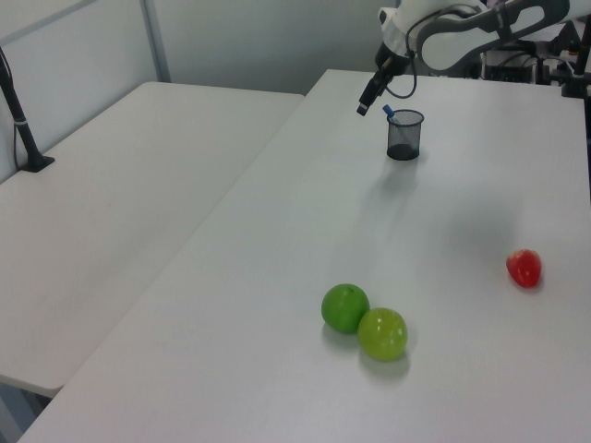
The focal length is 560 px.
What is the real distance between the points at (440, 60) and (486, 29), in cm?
9.0
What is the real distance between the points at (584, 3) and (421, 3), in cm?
27.9
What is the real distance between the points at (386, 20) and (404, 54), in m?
0.08
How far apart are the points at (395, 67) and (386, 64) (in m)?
0.02
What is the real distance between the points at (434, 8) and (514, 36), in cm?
17.8
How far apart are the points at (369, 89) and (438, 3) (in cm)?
22.3
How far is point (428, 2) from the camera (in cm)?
103.9
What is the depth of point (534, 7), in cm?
89.8
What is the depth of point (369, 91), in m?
1.19
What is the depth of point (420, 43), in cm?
101.9
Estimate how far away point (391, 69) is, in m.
1.17
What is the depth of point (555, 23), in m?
0.91
